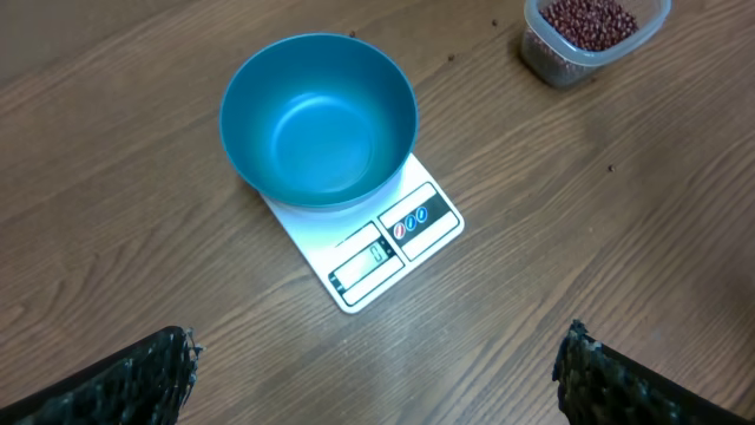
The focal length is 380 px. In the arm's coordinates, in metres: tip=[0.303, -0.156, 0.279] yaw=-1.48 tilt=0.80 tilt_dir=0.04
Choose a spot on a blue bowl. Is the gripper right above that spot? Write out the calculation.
Blue bowl: pixel (321, 112)
Where the gripper would land: (359, 350)
Gap right in the picture ≈ -0.046 m
Gap up in the picture ≈ 0.229 m
Picture right, in the arm's axes = (cos(yaw), sin(yaw)) = (cos(-1.48), sin(-1.48)) = (0.091, -0.996)
Picture up, in the arm's axes = (-sin(yaw), cos(yaw)) = (0.996, 0.091)
Move = gap right * picture right + gap up * picture up = -0.046 * (0.091, -0.996) + 0.229 * (0.996, 0.091) = (0.224, 0.067) m
Goal = tip + move = (0.303, -0.156) + (0.224, 0.067) = (0.527, -0.089) m
Distance to move = sqrt(0.224^2 + 0.067^2) = 0.234 m
Lined up (within 0.02 m)? 0.234 >= 0.02, so no
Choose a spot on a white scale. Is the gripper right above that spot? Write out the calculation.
White scale: pixel (366, 242)
Where the gripper would land: (359, 350)
Gap right in the picture ≈ 0.003 m
Gap up in the picture ≈ 0.100 m
Picture right, in the arm's axes = (cos(yaw), sin(yaw)) = (cos(-1.48), sin(-1.48)) = (0.091, -0.996)
Picture up, in the arm's axes = (-sin(yaw), cos(yaw)) = (0.996, 0.091)
Move = gap right * picture right + gap up * picture up = 0.003 * (0.091, -0.996) + 0.100 * (0.996, 0.091) = (0.100, 0.006) m
Goal = tip + move = (0.303, -0.156) + (0.100, 0.006) = (0.403, -0.150) m
Distance to move = sqrt(0.100^2 + 0.006^2) = 0.100 m
Lined up (within 0.02 m)? 0.100 >= 0.02, so no
